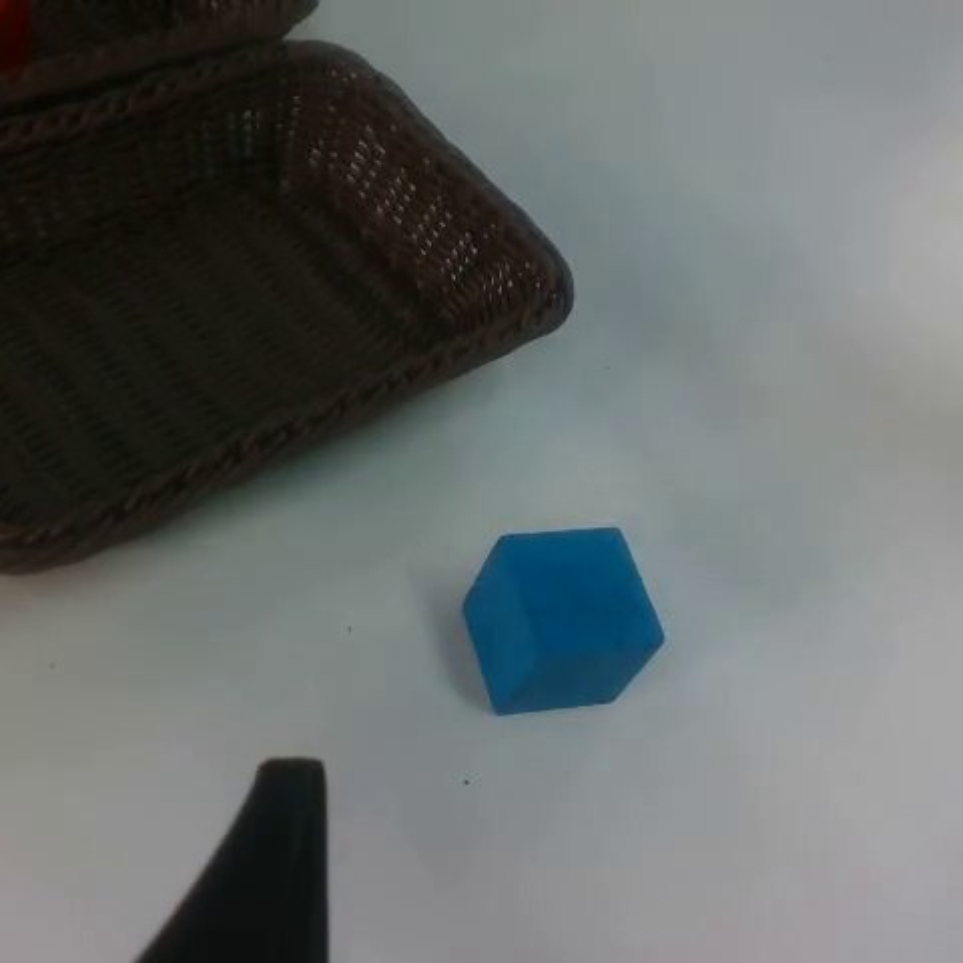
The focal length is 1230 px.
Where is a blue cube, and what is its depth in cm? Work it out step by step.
Position in the image: (562, 620)
Endpoints: (466, 629), (655, 608)
Size in the image = √((655 - 466)² + (629 - 608)²) = 190 px
Physical size ≈ 7.2 cm
Depth = focal length · physical size / size in the image = 1230 · 7.2 / 190 = 46.6 cm
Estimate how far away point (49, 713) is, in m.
0.424
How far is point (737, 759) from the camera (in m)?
0.468
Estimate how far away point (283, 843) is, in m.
0.096
